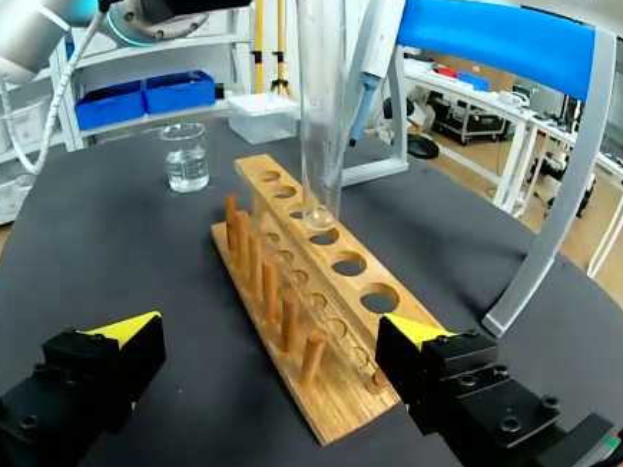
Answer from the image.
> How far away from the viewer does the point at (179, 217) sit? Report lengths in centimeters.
34 centimeters.
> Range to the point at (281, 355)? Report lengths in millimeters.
200 millimeters.
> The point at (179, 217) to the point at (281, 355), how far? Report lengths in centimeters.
23 centimeters.
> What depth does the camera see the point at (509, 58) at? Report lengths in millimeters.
187 millimeters.
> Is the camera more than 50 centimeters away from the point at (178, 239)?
No.
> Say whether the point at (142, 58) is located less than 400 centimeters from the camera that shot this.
Yes.
